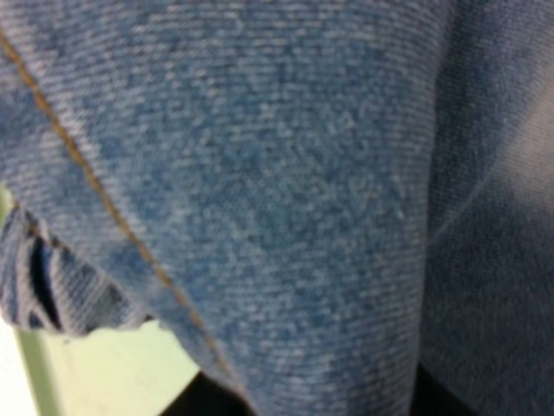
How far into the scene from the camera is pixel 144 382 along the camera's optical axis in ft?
0.928

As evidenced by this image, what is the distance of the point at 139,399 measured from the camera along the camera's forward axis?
28.7 centimetres

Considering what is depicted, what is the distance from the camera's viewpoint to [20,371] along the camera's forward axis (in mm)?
288

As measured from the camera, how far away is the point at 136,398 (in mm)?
287

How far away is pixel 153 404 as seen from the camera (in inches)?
11.29

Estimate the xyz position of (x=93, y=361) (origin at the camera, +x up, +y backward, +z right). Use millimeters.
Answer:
(-83, -282, -97)

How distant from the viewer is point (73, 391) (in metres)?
0.290

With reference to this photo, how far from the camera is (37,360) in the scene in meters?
0.286

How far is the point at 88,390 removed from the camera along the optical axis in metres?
0.289

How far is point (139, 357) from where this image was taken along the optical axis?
0.912 feet
